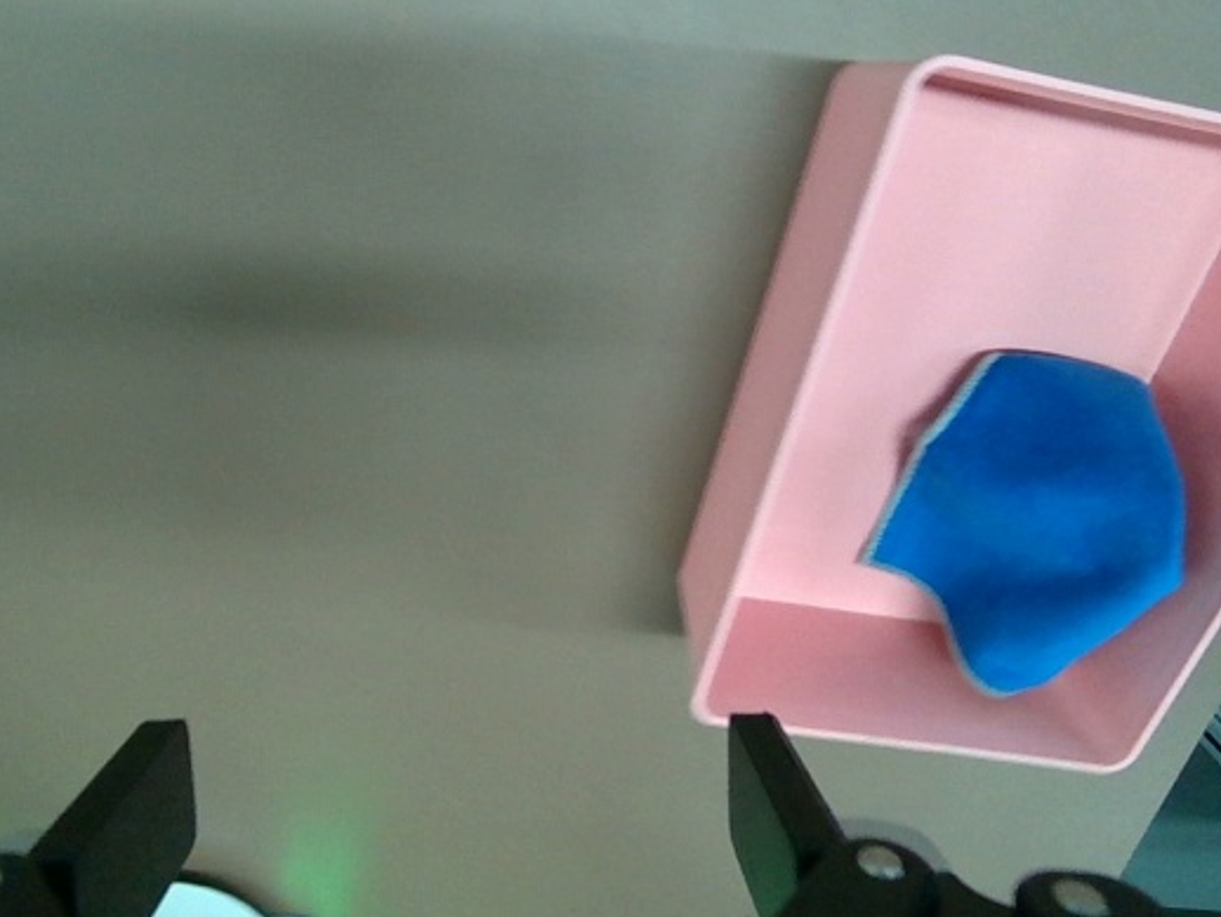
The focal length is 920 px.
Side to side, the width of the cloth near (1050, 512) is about 6.0 inches.
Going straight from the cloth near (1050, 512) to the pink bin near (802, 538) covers 5.1 inches.
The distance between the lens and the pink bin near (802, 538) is 20.9 inches.
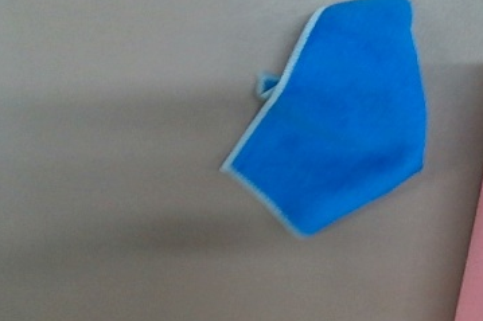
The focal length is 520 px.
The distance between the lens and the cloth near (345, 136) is 17.0 inches.
